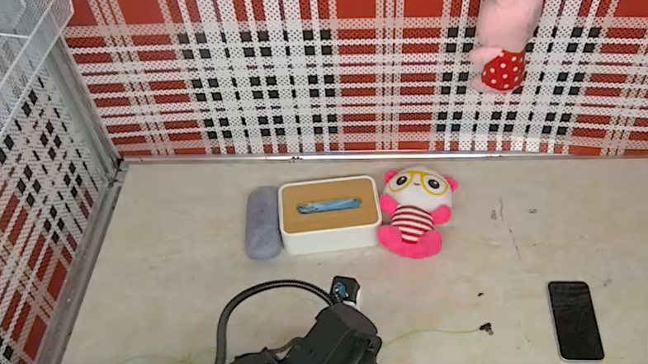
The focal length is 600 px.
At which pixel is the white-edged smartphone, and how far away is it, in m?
(565, 296), 0.994 m
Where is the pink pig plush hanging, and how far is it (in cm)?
(508, 13), 92.7 cm
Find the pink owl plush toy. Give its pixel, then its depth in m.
(418, 200), 1.081 m
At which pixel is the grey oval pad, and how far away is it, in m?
(264, 240), 1.070 m
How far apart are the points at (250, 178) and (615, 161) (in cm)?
75.2
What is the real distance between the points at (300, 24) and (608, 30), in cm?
54.0
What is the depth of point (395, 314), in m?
1.021
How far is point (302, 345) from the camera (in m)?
0.641
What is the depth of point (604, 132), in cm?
124.8
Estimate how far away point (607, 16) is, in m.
1.042
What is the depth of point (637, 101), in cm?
117.5
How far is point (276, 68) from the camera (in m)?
1.125
